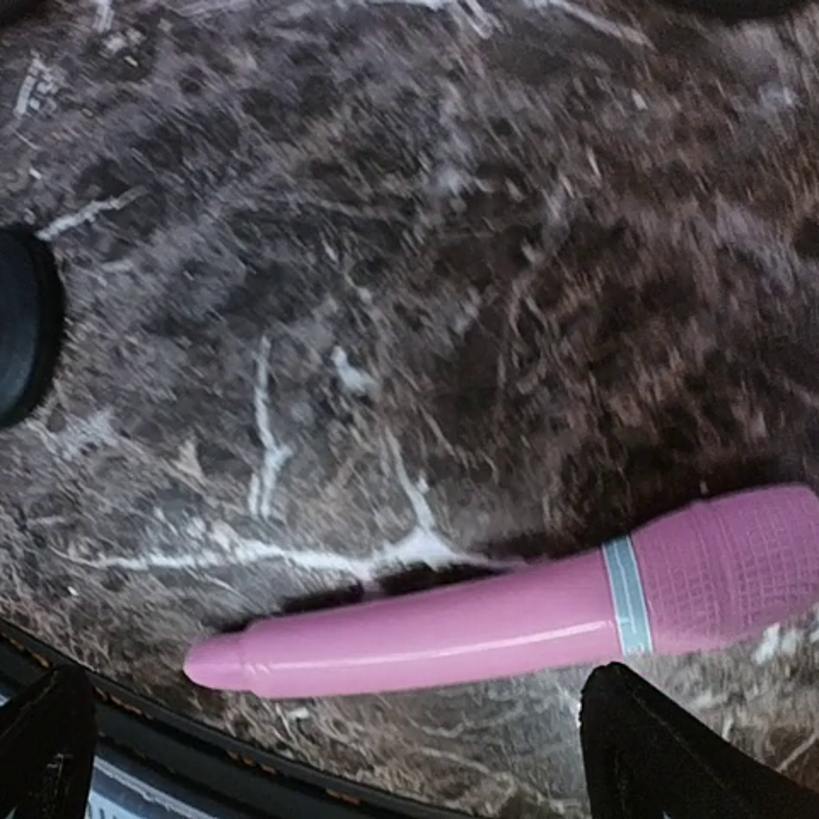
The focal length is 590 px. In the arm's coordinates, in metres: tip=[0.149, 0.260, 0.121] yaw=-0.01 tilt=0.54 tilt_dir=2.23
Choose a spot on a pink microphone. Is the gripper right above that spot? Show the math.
Pink microphone: pixel (732, 563)
Spot straight below the gripper: (452, 548)
Error right in the image ≈ 0.089 m
Error up in the image ≈ 0.007 m (measured in the arm's xy plane; from this camera angle, the point appears below the landing spot)
Image right, in the arm's axes = (cos(yaw), sin(yaw)) = (cos(-0.01), sin(-0.01)) = (1.000, -0.010)
Image up, in the arm's axes = (-sin(yaw), cos(yaw)) = (0.010, 1.000)
Move = error right × image right + error up × image up = 0.089 × (1.000, -0.010) + 0.007 × (0.010, 1.000) = (0.089, 0.006) m
Goal = tip + move = (0.149, 0.260) + (0.089, 0.006) = (0.238, 0.266) m
Distance to move = √(0.089² + 0.006²) = 0.089 m
Lined up (within 0.02 m)? 0.089 ≥ 0.02, so no
